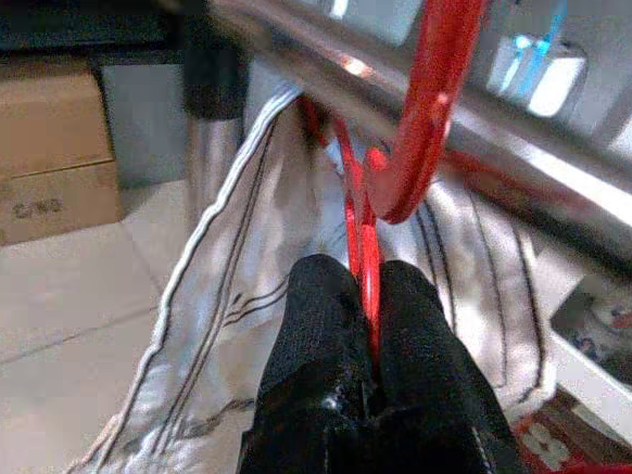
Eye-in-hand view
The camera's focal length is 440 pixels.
Pixel (x=337, y=307) — depth?

about 2.9 inches

Pick the farther one: pixel (x=323, y=305) or pixel (x=1, y=353).

pixel (x=1, y=353)

Depth reading at pixel (x=19, y=391)?

about 34.3 inches

Tell me how far into the scene pixel (x=441, y=219) sits, measured from the camera.

about 5.0 inches

Which lies at the greater depth: pixel (x=73, y=384) or pixel (x=498, y=273)?

pixel (x=73, y=384)

Q: distance between pixel (x=73, y=384) and pixel (x=337, y=307)?

about 39.4 inches

